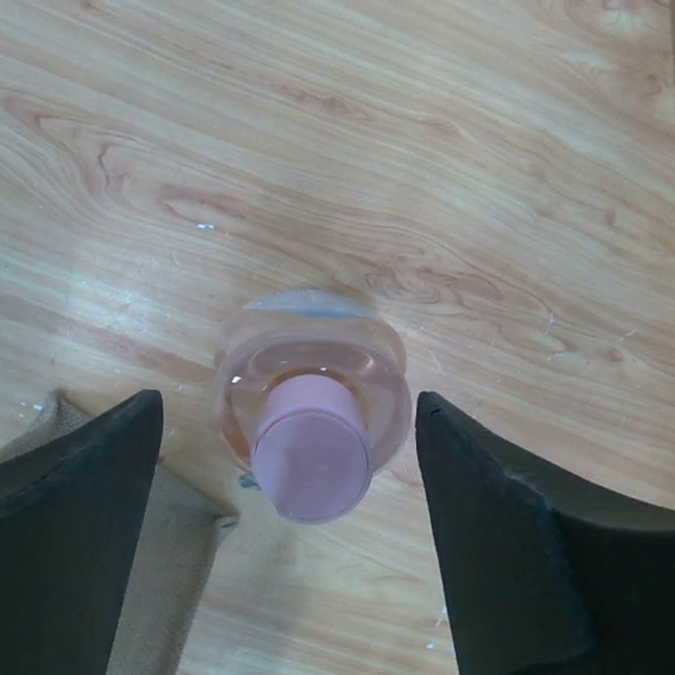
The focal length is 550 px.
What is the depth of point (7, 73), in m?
0.30
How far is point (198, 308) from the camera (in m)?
0.33
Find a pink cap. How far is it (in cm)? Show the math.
Position in the image: (312, 450)
Opposite edges: (312, 376), (312, 522)
Apparent size = 522 - 376 = 146 px
True size ~ 3.6 cm
Distance = focal length * true size / apparent size = 550 * 3.6 / 146 = 13.6 cm
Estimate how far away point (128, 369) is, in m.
0.33
